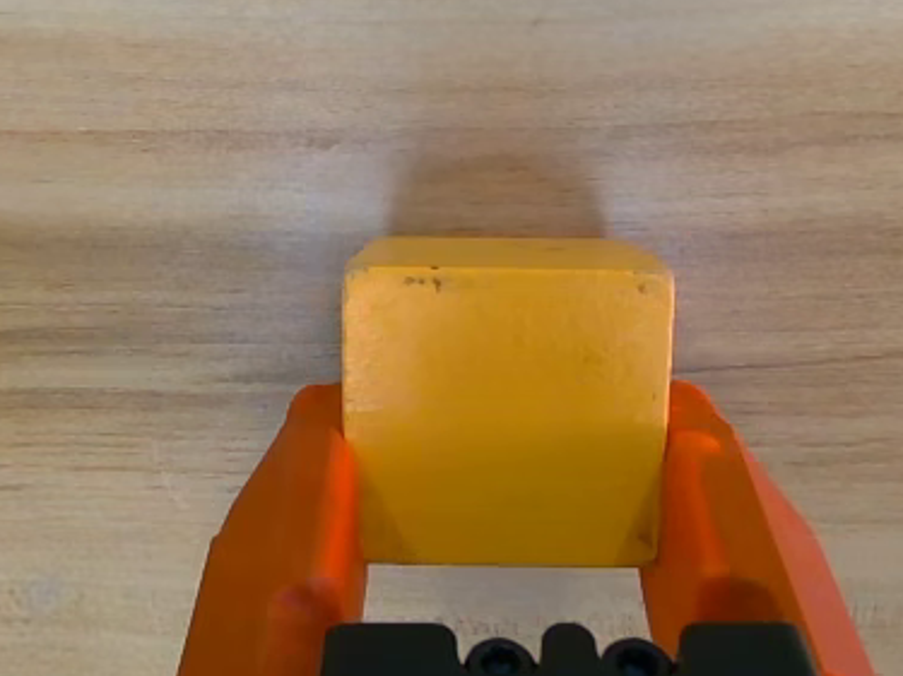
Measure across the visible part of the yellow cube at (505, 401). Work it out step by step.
True size ≈ 4.0 cm
Edges: (344, 398), (666, 404)
Apparent size = √((666 − 344)² + (404 − 398)²) = 322 px
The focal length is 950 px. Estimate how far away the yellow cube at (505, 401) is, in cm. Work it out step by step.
Depth = focal length × true size / apparent size = 950 × 4.0 / 322 = 11.8 cm
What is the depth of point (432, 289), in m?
0.12
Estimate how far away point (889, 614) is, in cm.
18.4
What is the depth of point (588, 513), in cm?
12.2
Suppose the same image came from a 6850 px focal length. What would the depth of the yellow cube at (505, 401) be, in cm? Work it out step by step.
Depth = focal length × true size / apparent size = 6850 × 4.0 / 322 = 85.1 cm
